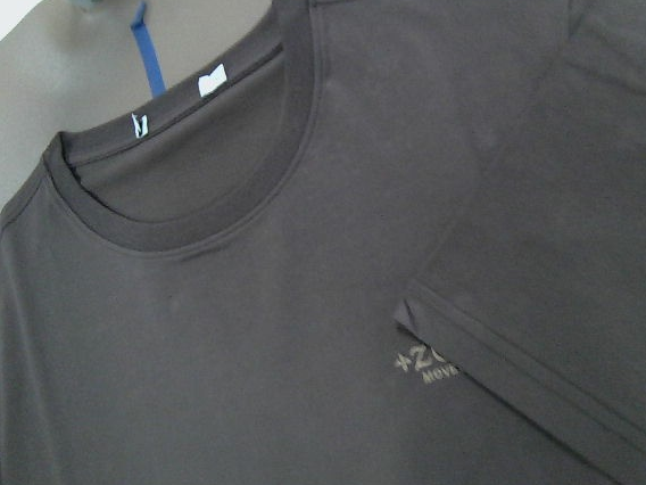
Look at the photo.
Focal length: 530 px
Input: What distance separates the spot at pixel x=324, y=142 from the camera? Use a full sentence.
Output: Relative to the camera, the spot at pixel x=324, y=142 sits at a depth of 27 cm.
Input: For this image, determine the depth of the spot at pixel x=573, y=57. Use a full sentence.
Output: The spot at pixel x=573, y=57 sits 23 cm from the camera.
Input: Quick check: how far is the spot at pixel x=573, y=57 from the spot at pixel x=506, y=72? Use a full sentence.
Output: The actual distance between the spot at pixel x=573, y=57 and the spot at pixel x=506, y=72 is close to 3 cm.
Input: Roughly how much farther back than the spot at pixel x=515, y=322 is the spot at pixel x=311, y=352? Use a full sentence.
Output: With the spot at pixel x=515, y=322 set to zero depth, the spot at pixel x=311, y=352 sits at 4 cm.
Input: dist the spot at pixel x=324, y=142 to the spot at pixel x=311, y=352? Use a full sentence.
Output: Between the spot at pixel x=324, y=142 and the spot at pixel x=311, y=352, the distance is 11 cm.
Input: Find the distance between the spot at pixel x=458, y=115 and the camera. Use a full sentence.
Output: The distance from the camera to the spot at pixel x=458, y=115 comes out to 25 cm.
Input: What is the distance between the spot at pixel x=292, y=340 and the spot at pixel x=458, y=115, measured point to point? Use a full sentence.
Output: The 3D distance between the spot at pixel x=292, y=340 and the spot at pixel x=458, y=115 comes to 14 cm.
Input: What depth does the camera see the spot at pixel x=292, y=340 at? Use a full sentence.
Output: The depth of the spot at pixel x=292, y=340 is 27 cm.
